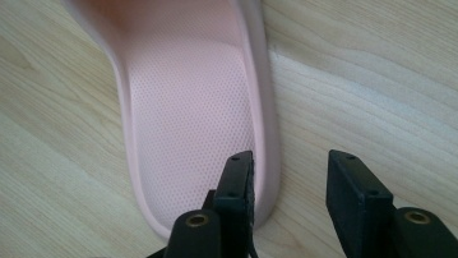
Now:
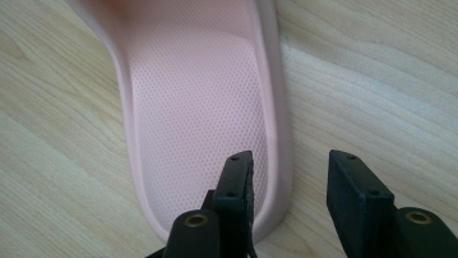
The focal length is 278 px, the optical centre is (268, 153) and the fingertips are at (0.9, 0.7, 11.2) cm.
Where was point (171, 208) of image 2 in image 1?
[168, 207]
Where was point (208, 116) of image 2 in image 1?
[201, 119]
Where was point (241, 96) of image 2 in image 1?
[231, 99]
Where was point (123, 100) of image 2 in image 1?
[121, 104]
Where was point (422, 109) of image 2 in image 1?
[401, 109]
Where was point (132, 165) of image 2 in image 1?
[129, 165]
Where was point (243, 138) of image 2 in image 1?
[233, 139]
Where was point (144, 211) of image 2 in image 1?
[142, 209]
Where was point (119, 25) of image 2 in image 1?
[118, 35]
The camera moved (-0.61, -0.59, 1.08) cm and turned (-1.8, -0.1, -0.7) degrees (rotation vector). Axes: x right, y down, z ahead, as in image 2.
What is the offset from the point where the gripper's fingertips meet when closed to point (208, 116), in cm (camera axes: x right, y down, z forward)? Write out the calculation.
In image 1: (201, 119)
Lens distortion: small
Without the rotation = (201, 119) rotated by (1.8, 0.1, 0.7) degrees = (202, 109)
Shift in y = 109 − 116 = -7 px, too small to triangulate
Depth by eye ≈ 14.2 cm
Right of the camera = (x − centre x) × depth ÷ focal length = (208 − 268) × 14.2 ÷ 278 = -3.1 cm
Down from the camera = (y − centre y) × depth ÷ focal length = (116 − 153) × 14.2 ÷ 278 = -1.9 cm
Offset = (right, down, depth) − fingertips = (-3.1, -1.9, 14.2) − (0.9, 0.7, 11.2) = (-4.0, -2.6, 3.0) cm
Would the fingertips close on that exact spot? no
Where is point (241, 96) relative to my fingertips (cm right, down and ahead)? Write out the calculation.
In image 1: (231, 99)
Lens distortion: small
Without the rotation = (231, 99) rotated by (1.8, 0.1, 0.7) degrees = (232, 89)
Shift in x = 232 − 241 = -9 px, too small to triangulate
Depth by eye ≈ 14.2 cm
Right of the camera = (x − centre x) × depth ÷ focal length = (241 − 268) × 14.2 ÷ 278 = -1.4 cm
Down from the camera = (y − centre y) × depth ÷ focal length = (96 − 153) × 14.2 ÷ 278 = -2.9 cm
Offset = (right, down, depth) − fingertips = (-1.4, -2.9, 14.2) − (0.9, 0.7, 11.2) = (-2.3, -3.6, 3.0) cm
Would the fingertips close on that exact spot? no
